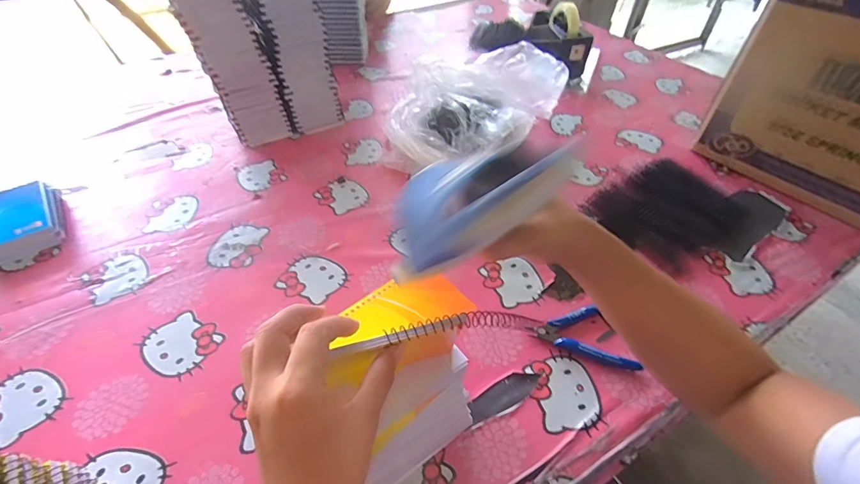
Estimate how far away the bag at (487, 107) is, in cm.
71.4
